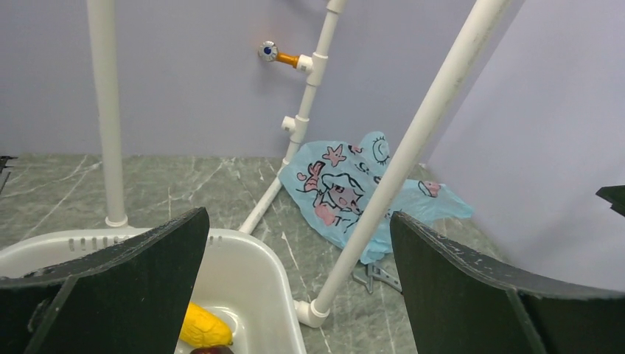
Which is the closer of the two, the surface at (73, 324) or the surface at (407, 53)? Tell me briefly. Should be the surface at (73, 324).
What depth would a depth sensor at the camera report for the surface at (572, 282)? Tell me briefly. Maybe 29.9 in.
How far is the surface at (505, 261) from where the picture was taken? Tell me briefly. 33.1 in from the camera.
For my depth test, please say which of the surface at (116, 119) and the surface at (317, 310) is the farther object. Tell me briefly. The surface at (317, 310) is the more distant one.
Say the depth of the surface at (46, 16). Tell me briefly. Somewhere near 21.1 in.
Next, the distance between the surface at (46, 16) and the surface at (116, 119). Tell me briefly. Just about 11.4 in.
Report the point-to-point distance between the surface at (407, 53) and the surface at (317, 310). Tell me briefly. Somewhere around 26.7 in.
